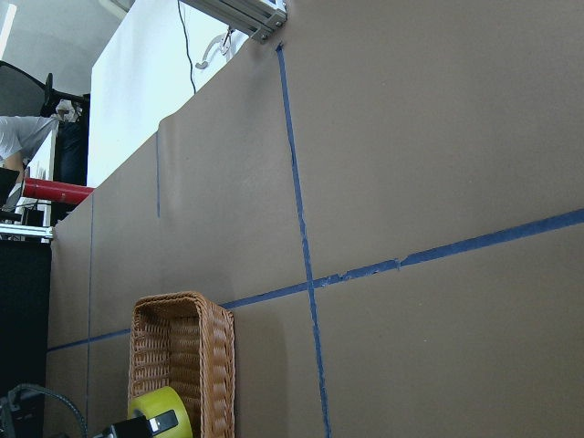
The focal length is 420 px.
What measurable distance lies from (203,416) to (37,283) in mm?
1121

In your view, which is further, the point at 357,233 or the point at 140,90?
the point at 140,90

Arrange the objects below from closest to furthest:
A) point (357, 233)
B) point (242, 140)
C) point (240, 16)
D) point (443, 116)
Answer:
point (443, 116)
point (357, 233)
point (240, 16)
point (242, 140)

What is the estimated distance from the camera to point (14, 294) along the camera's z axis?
1.331m

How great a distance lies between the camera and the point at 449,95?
40.3 centimetres

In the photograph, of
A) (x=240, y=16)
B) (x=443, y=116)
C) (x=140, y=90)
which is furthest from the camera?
(x=140, y=90)

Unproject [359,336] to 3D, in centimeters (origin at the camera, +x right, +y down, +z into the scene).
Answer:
(7.0, 12.6, 44.6)

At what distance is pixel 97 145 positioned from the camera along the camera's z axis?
59.52 inches

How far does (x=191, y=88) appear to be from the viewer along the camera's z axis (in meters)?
1.026

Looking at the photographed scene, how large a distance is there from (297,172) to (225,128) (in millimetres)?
204

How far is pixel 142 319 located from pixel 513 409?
1.912 ft

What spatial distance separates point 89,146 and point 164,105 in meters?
0.618

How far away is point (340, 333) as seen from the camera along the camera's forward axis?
18.29 inches

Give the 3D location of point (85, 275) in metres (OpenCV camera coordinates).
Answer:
(-0.561, 0.155, 1.139)

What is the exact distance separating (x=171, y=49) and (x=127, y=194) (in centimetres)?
43.5

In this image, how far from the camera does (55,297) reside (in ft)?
4.377

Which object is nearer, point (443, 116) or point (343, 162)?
point (443, 116)

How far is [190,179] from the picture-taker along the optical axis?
0.764m

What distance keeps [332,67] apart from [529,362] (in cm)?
38.3

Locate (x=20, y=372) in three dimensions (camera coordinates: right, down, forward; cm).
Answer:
(-83.4, 47.5, 128.4)

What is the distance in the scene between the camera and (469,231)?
0.372 meters

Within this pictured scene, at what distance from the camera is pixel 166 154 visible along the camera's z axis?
849 millimetres

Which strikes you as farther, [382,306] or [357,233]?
[357,233]
